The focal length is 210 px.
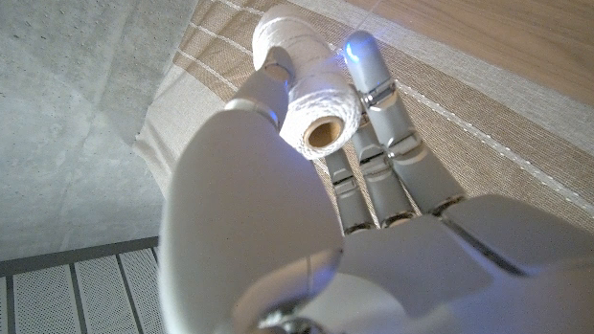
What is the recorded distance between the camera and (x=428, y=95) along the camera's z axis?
39.3 cm

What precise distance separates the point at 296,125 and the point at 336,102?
25 mm

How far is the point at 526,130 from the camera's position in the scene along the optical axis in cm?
32.2

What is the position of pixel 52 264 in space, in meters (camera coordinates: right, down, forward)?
(-1.182, 0.435, 0.994)

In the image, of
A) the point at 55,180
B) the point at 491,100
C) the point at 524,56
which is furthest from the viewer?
the point at 55,180

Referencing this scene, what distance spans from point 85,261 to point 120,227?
0.661 ft

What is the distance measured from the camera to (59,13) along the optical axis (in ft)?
2.178

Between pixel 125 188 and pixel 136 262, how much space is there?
0.435 metres

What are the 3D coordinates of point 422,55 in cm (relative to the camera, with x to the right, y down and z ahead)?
(23.4, -19.1, 41.0)

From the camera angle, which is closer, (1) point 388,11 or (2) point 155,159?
(1) point 388,11

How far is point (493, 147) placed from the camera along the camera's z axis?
1.101 feet

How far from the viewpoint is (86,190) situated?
0.974 m

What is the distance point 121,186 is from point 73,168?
194mm

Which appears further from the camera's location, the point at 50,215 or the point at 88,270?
the point at 88,270

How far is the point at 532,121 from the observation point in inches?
12.61

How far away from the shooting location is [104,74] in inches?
31.49

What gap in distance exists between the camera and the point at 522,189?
311 millimetres

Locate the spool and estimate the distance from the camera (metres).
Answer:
(309, 102), 0.116 metres
